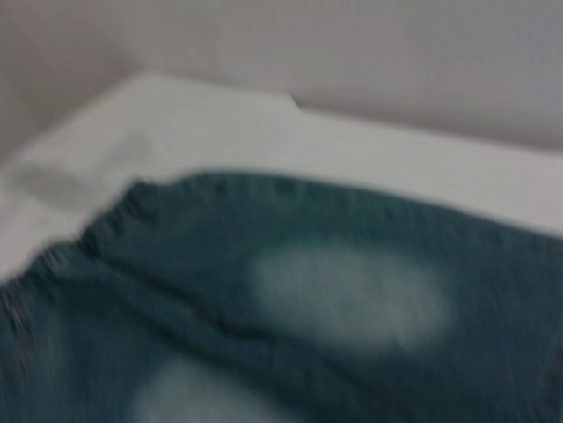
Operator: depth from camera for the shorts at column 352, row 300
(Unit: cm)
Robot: Roughly 40.2cm.
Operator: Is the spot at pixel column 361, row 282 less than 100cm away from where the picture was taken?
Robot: Yes.
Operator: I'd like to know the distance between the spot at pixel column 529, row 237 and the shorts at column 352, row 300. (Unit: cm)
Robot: Around 13.9cm, point to point.
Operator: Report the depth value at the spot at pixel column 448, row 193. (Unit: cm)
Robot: Looks like 45.6cm.
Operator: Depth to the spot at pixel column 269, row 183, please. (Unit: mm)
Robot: Approximately 542mm.
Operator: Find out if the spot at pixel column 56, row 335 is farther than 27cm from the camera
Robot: Yes.
